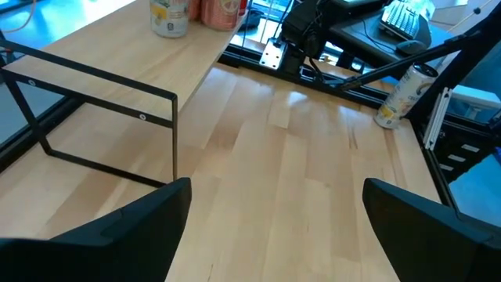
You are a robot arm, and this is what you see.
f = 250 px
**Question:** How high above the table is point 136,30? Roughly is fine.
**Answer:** Relative to the table, the height of point 136,30 is 6 in.

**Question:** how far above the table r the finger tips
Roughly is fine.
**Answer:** The tool tip's height over the table is 10 in.

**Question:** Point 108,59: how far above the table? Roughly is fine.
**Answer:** Measured up from the table, point 108,59 is at 6 in.

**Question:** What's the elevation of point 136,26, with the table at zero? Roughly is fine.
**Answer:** Relative to the table, the height of point 136,26 is 6 in.

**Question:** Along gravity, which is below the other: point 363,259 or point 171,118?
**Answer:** The one that's lower is point 363,259.

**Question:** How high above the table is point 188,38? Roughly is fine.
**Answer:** Measured up from the table, point 188,38 is at 6 in.

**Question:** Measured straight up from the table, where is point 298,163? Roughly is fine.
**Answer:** Point 298,163 is 0 in above the table.

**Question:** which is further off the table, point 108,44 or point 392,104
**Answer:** Of point 108,44 and point 392,104, point 108,44 is higher.

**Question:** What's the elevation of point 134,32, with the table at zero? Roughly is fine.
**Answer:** Point 134,32 is 6 in above the table.

